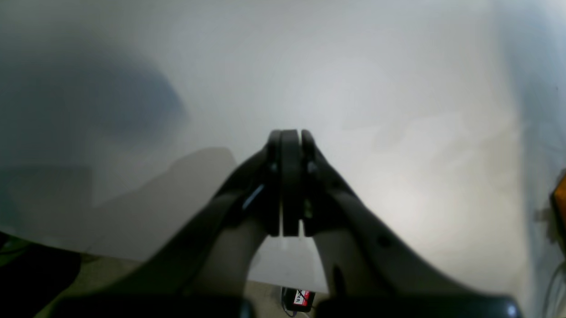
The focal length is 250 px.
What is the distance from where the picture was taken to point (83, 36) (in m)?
0.159

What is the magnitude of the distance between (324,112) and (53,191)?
0.633 feet

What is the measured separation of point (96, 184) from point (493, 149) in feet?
1.058

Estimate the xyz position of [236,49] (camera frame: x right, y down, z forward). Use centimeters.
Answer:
(-3.2, -7.7, 17.4)

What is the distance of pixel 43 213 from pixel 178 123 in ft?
0.345

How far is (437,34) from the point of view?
0.200 metres

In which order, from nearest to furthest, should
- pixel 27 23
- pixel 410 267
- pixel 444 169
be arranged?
pixel 410 267, pixel 27 23, pixel 444 169

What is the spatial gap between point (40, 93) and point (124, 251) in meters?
0.116

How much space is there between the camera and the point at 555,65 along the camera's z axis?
0.225 meters

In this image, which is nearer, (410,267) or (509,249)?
(410,267)

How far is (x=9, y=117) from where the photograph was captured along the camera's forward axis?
156mm

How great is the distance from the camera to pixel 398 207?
20.6 cm

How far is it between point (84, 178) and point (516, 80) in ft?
1.179

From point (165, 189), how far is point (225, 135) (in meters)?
0.056

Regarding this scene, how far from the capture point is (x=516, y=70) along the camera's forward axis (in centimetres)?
21.7

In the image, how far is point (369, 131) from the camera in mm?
197

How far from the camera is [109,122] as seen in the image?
16.6cm

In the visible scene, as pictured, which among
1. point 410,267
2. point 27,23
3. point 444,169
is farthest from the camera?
point 444,169

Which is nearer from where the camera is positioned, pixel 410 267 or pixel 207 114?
pixel 410 267

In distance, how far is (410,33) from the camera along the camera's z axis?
0.643ft

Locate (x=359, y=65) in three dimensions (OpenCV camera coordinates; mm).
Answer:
(59, -72, 190)

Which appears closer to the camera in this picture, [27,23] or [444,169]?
[27,23]

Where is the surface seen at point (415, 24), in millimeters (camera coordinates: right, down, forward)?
(107, -109, 196)
